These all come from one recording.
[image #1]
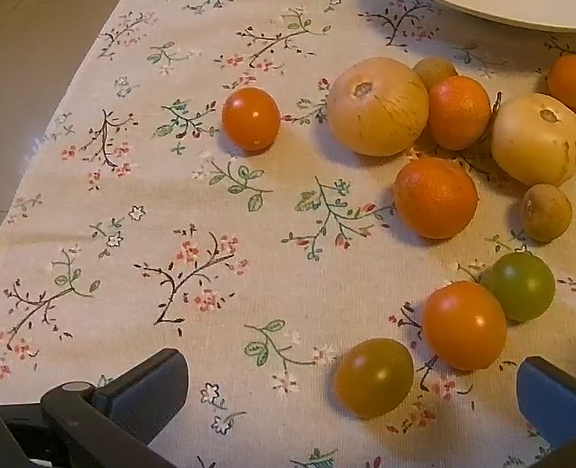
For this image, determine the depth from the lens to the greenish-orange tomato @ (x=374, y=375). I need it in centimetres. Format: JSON {"value_cm": 18.4}
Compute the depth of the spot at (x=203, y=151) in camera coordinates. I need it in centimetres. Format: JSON {"value_cm": 28.1}
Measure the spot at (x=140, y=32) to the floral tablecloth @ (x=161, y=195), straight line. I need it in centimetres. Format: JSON {"value_cm": 15.6}
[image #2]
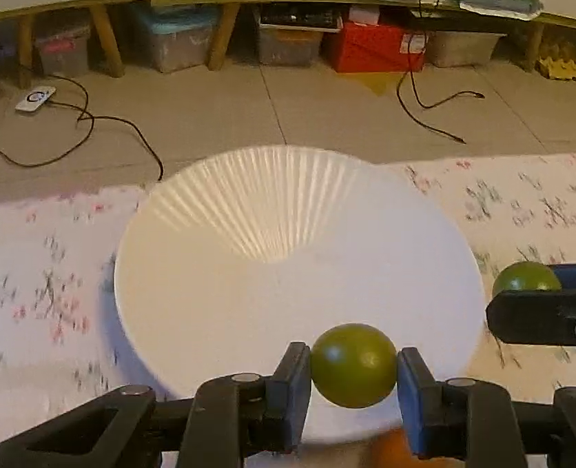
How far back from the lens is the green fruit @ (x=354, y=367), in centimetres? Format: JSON {"value_cm": 14.3}
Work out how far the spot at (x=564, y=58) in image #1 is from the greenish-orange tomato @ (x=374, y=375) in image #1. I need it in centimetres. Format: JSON {"value_cm": 21.5}
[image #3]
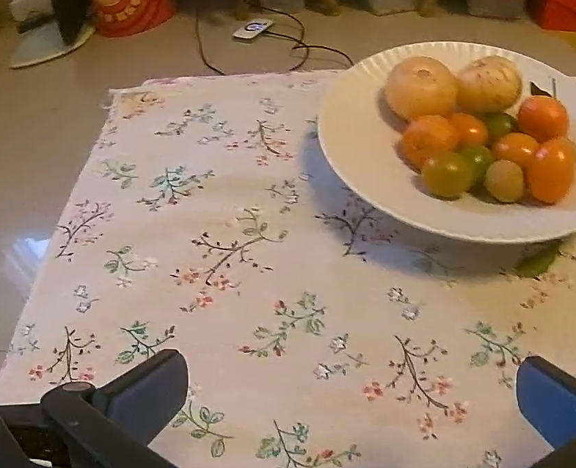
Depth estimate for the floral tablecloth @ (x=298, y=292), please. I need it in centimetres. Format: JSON {"value_cm": 30.5}
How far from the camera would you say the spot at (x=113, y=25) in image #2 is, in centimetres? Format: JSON {"value_cm": 104.3}
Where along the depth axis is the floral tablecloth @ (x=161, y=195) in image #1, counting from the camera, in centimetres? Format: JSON {"value_cm": 26.7}
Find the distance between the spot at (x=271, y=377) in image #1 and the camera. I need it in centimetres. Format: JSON {"value_cm": 20.9}
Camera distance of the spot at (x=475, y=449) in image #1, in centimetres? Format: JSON {"value_cm": 18.1}
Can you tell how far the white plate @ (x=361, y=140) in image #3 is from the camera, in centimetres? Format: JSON {"value_cm": 34.3}
